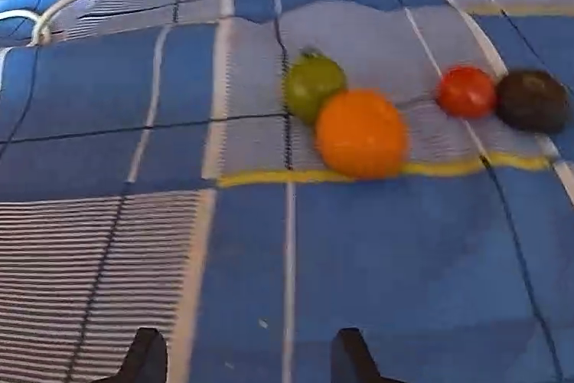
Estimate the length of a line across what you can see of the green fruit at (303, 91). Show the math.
True size ≈ 3.4 cm
Edges: (287, 110), (332, 60)
Apparent size = sqrt((332 - 287)^2 + (110 - 60)^2) = 67 px
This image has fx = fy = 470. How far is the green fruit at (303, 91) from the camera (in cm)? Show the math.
Distance = focal length * true size / apparent size = 470 * 3.4 / 67 = 23.9 cm
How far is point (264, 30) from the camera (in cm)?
29.5
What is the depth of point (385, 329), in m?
0.154
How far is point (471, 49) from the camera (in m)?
0.256
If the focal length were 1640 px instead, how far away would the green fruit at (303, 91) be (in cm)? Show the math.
Distance = focal length * true size / apparent size = 1640 * 3.4 / 67 = 83.2 cm
